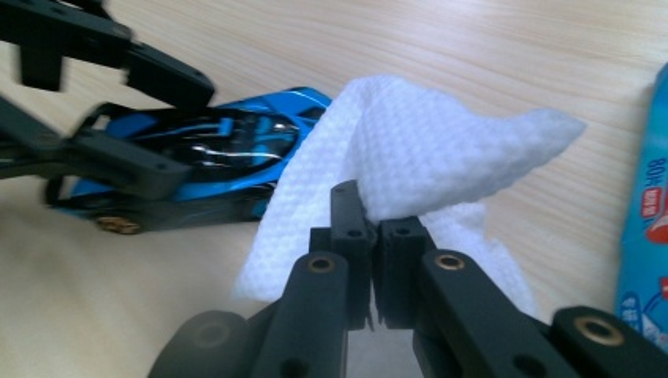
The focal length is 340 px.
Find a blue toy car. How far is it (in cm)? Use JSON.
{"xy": [237, 139], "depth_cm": 15.5}
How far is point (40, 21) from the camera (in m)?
0.134
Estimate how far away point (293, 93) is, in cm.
17.5
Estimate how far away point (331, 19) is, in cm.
26.0
